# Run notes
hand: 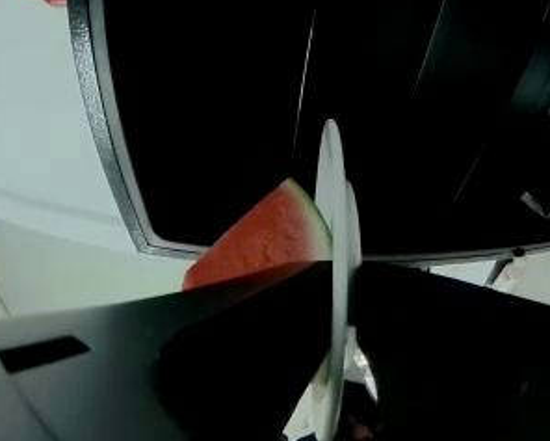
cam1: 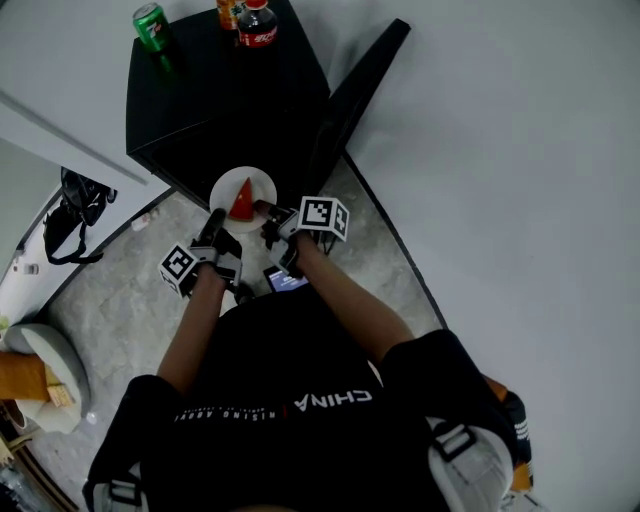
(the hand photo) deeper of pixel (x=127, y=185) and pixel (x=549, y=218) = pixel (x=549, y=218)
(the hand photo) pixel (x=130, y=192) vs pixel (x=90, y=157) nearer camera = pixel (x=130, y=192)
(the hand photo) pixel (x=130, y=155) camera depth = 0.236 m
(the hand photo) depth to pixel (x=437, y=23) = 0.342 m
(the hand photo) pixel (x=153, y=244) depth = 0.335 m
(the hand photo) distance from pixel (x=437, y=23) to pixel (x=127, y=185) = 0.515 m
